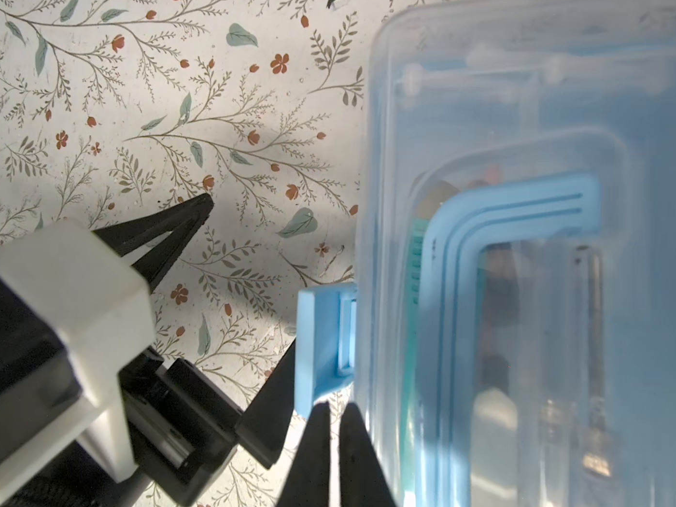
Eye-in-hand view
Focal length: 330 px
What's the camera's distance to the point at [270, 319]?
26.1 cm

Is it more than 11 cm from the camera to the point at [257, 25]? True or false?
True

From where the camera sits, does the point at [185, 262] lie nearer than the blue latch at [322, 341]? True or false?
False

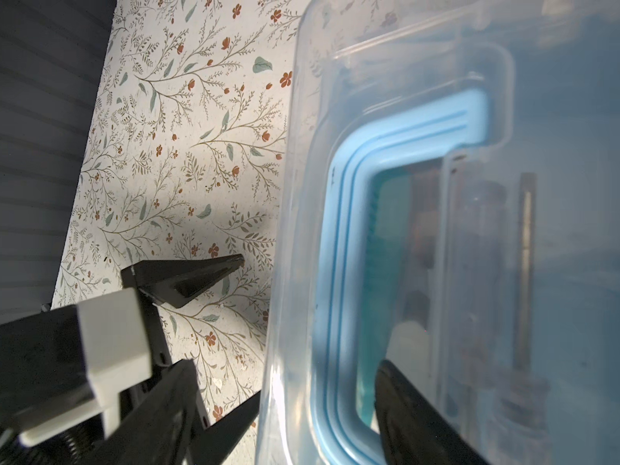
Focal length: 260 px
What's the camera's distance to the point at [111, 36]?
50.3 cm

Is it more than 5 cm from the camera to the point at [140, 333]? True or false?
True

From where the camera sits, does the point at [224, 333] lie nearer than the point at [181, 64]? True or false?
True

